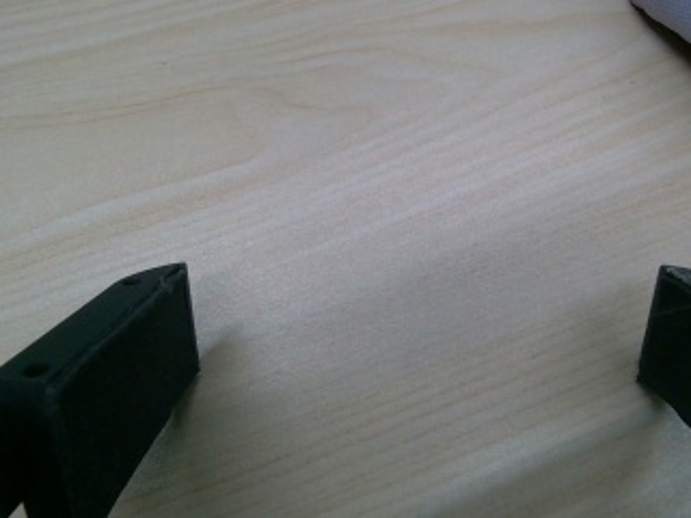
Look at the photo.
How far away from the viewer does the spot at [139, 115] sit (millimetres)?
139 mm.

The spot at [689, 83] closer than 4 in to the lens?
Nope.

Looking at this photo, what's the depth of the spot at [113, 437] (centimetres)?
6.7 cm.

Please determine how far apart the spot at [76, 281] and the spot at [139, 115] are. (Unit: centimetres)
5.3 cm.

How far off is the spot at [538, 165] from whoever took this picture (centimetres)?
12.4 cm.

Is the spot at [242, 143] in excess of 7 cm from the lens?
Yep.

